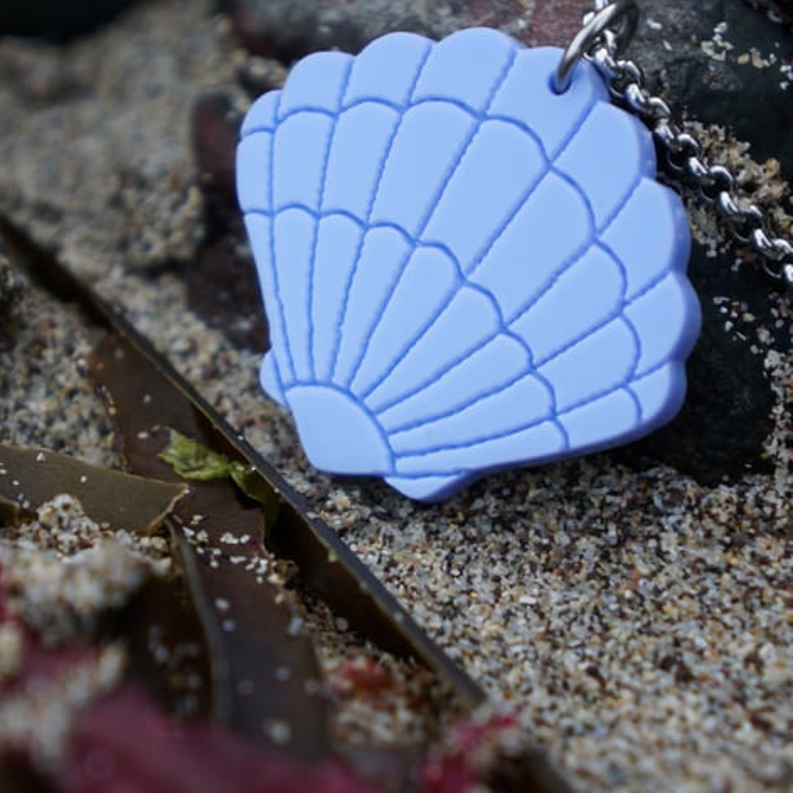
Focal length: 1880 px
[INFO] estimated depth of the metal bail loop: 159 mm
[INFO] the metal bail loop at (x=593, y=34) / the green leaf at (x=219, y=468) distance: 49 mm
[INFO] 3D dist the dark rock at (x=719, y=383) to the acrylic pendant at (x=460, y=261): 25 mm
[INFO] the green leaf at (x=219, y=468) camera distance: 164 mm
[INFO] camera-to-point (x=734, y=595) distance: 155 mm
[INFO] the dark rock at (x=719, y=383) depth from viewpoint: 163 mm
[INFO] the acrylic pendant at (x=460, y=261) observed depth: 161 mm
